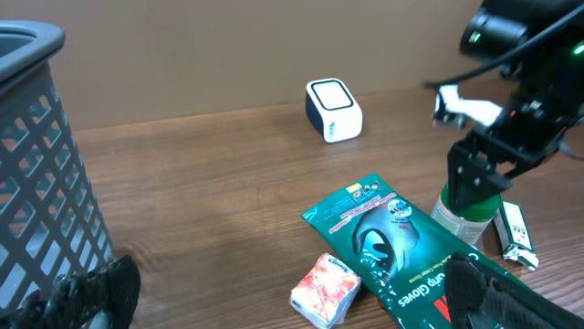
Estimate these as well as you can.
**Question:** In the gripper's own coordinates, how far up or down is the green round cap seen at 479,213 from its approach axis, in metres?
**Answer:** down by 0.140 metres

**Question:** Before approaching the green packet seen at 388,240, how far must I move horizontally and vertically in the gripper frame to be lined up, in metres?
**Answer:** right by 0.125 metres, down by 0.187 metres

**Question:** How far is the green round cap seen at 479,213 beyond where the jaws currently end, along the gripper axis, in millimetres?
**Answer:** 228 millimetres

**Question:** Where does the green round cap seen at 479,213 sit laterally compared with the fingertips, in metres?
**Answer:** right by 0.230 metres

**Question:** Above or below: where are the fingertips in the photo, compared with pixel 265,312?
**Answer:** above

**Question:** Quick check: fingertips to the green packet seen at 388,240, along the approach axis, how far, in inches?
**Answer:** 9.2 inches

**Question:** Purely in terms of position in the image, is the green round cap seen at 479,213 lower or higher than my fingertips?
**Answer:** higher

